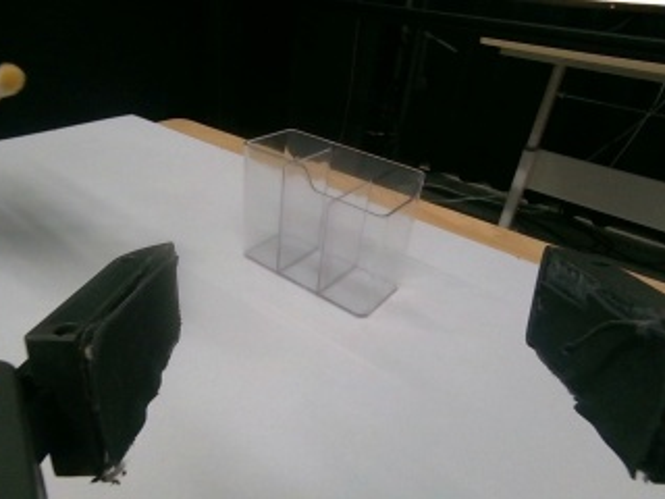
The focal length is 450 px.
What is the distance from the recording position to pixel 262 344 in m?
0.301

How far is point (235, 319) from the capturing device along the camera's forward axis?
319 millimetres

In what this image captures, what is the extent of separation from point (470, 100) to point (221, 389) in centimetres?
204.2

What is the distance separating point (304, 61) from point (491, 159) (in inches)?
40.08

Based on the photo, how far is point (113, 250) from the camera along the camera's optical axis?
37.2cm

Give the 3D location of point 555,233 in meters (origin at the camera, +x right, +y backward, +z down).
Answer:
(0.901, -1.870, -0.063)

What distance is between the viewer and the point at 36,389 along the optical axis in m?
0.062

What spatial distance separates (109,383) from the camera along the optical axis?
65 mm

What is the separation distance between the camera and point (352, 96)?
160.5cm

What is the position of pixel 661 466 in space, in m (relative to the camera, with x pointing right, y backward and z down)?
(0.048, -0.069, 0.032)

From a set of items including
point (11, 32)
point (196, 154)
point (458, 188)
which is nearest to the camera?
point (196, 154)

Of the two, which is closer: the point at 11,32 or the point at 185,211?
the point at 185,211

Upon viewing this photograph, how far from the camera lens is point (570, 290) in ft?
0.276

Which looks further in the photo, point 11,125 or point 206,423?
point 11,125

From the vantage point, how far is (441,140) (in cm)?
218.7

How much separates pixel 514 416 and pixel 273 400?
0.145 m

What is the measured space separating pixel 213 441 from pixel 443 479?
0.398 feet

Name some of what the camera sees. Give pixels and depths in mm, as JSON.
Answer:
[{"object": "organizer", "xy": [333, 219], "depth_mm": 315}]
